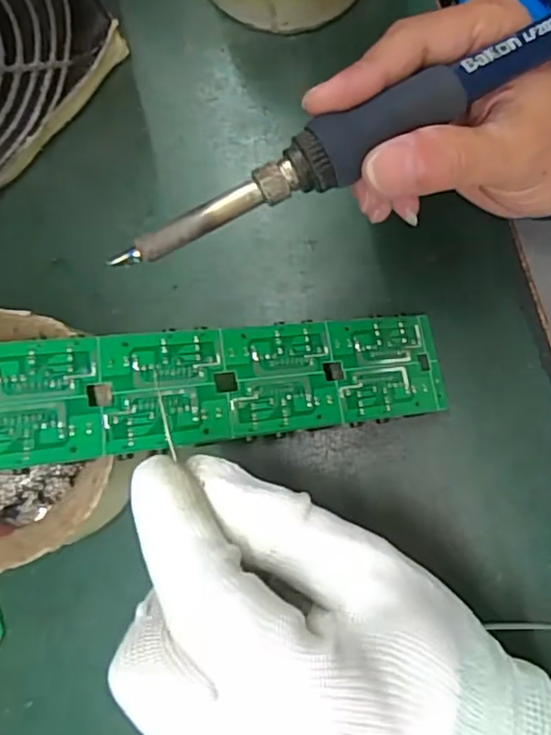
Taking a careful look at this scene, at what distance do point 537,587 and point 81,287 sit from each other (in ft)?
0.759

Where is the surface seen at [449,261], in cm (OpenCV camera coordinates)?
(8.0, -5.0, 27.1)

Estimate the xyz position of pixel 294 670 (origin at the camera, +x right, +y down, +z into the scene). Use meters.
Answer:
(0.006, 0.064, 0.145)

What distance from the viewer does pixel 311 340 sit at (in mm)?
249

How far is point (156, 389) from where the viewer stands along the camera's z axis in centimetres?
22.9

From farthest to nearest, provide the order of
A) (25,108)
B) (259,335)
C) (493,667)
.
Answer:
(25,108) → (259,335) → (493,667)

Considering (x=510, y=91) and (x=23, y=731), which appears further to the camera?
(x=23, y=731)

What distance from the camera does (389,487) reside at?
0.869 ft

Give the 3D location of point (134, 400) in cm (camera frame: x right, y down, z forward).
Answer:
(-4.7, 0.9, 22.6)

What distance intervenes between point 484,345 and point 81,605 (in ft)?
0.646

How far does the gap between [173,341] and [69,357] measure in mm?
35

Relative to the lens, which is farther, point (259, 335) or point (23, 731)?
point (23, 731)

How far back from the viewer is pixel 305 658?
0.146 m

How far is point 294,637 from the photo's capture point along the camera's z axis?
0.488 feet

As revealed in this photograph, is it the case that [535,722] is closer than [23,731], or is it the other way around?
[535,722]

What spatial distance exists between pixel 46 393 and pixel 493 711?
0.164m

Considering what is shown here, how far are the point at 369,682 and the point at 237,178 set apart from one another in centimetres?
21.6

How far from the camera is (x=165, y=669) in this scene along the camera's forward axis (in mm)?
155

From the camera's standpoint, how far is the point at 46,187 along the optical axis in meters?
0.296

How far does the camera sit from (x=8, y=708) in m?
0.275

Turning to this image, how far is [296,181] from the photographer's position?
7.40 inches

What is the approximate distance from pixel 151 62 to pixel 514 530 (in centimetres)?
27.3

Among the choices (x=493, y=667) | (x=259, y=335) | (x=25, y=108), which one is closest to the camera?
(x=493, y=667)
